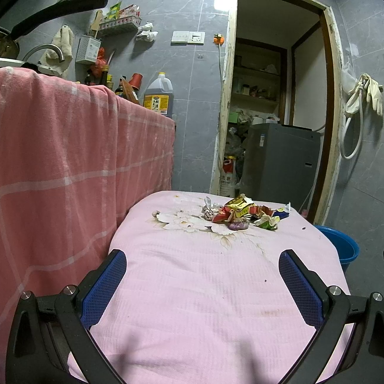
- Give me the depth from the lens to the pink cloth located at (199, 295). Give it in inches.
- 7.8 inches.
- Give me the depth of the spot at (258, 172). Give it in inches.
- 52.3 inches.
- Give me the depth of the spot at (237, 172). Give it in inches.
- 72.8 inches.
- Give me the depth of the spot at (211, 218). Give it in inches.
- 15.4 inches.
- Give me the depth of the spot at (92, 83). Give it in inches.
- 25.7 inches.
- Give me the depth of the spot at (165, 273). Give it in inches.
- 9.0 inches.
